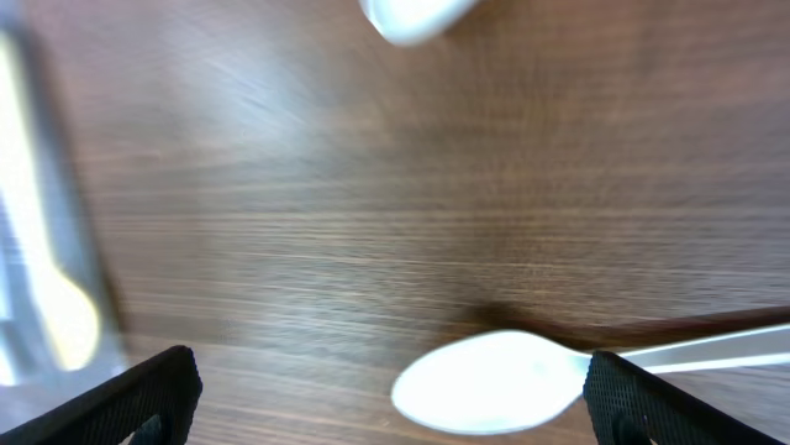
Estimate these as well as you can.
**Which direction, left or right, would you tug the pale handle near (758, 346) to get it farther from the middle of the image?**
Right

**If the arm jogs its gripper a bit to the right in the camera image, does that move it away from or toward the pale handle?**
Toward

